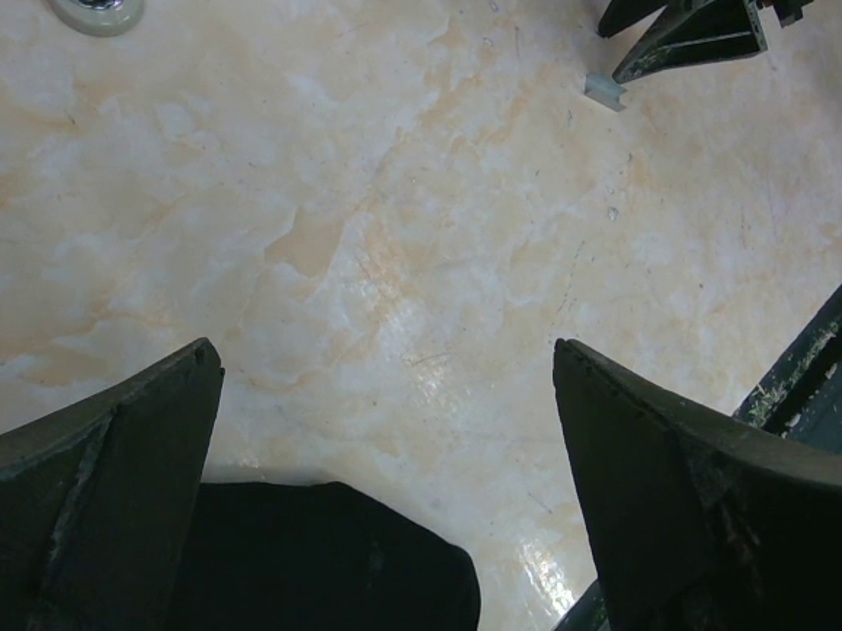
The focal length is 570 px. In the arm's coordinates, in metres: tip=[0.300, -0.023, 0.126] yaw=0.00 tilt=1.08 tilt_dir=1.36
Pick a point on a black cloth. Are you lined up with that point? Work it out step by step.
Black cloth: pixel (278, 557)
Going straight down, the gripper lands at: (294, 364)
Error right in the image ≈ -0.008 m
Error up in the image ≈ -0.078 m
Image right, in the arm's axes = (cos(yaw), sin(yaw)) = (cos(0.00), sin(0.00)) = (1.000, 0.000)
Image up, in the arm's axes = (-sin(yaw), cos(yaw)) = (0.000, 1.000)
Move = error right * image right + error up * image up = -0.008 * (1.000, 0.000) + (-0.078) * (0.000, 1.000) = (-0.008, -0.078) m
Target = tip + move = (0.300, -0.023) + (-0.008, -0.078) = (0.292, -0.101) m
Distance to move = sqrt((-0.008)^2 + (-0.078)^2) = 0.078 m
Lined up (within 0.02 m)? 0.078 >= 0.02, so no
